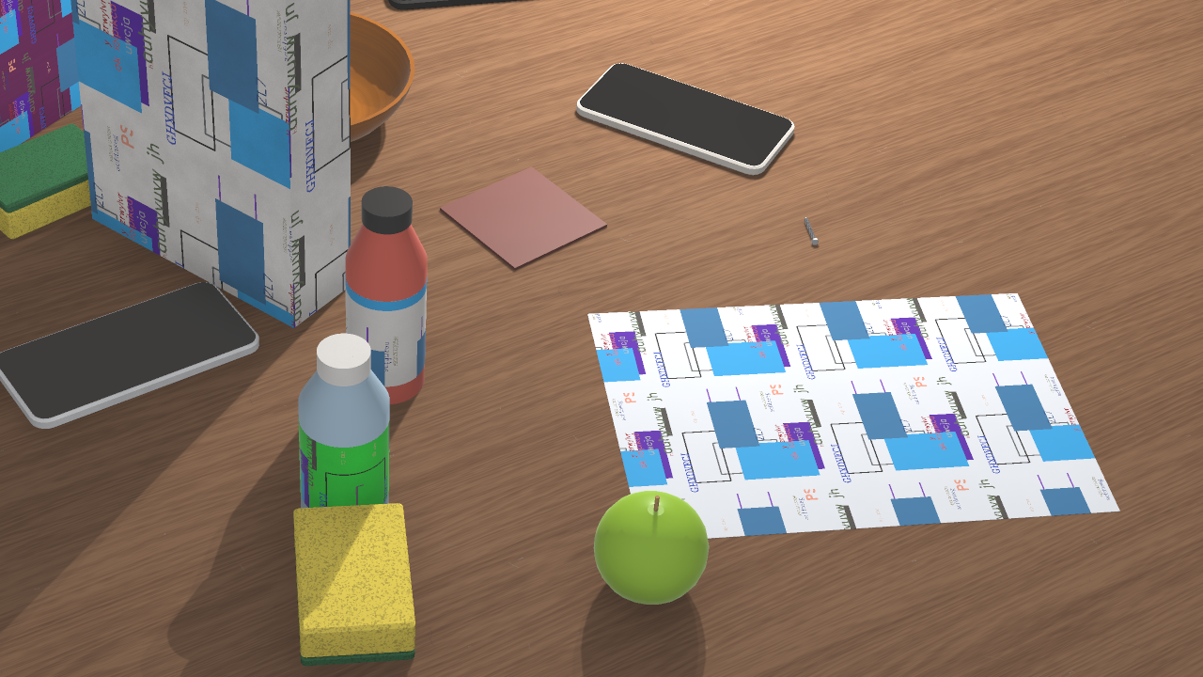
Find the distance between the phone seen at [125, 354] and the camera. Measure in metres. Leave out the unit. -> 1.38
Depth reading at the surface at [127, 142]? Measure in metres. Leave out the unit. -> 1.42
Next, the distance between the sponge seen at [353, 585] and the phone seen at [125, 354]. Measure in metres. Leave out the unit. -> 0.26
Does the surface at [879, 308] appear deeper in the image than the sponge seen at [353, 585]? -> yes
